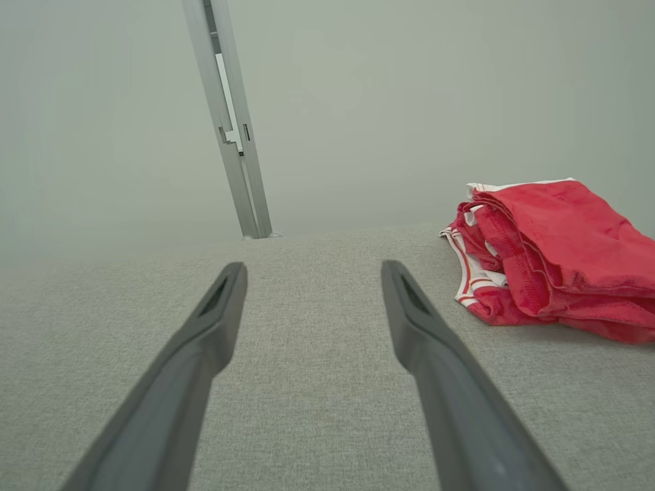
The point at [336, 290] lies at roughly 0.354 m from the camera.
The point at [40, 367] lies at roughly 0.289 m from the camera.
From where the picture was taken, the garment @ [575, 260] is about 0.261 m away.
The z-distance from the camera to the point at [288, 200] is 0.787 m.
The point at [193, 168] sits 0.752 m from the camera.
The point at [578, 459] has a depth from the camera of 0.200 m.
